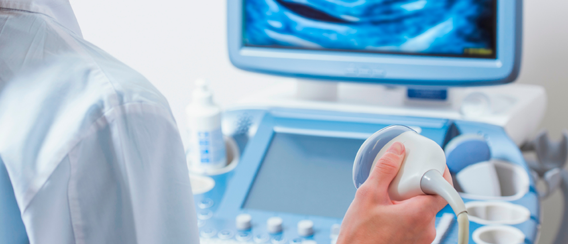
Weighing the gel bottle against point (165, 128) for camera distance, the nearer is point (165, 128).
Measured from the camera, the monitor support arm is 128 centimeters away.
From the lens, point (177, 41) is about 149 centimeters away.
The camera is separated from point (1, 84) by 73 centimeters.
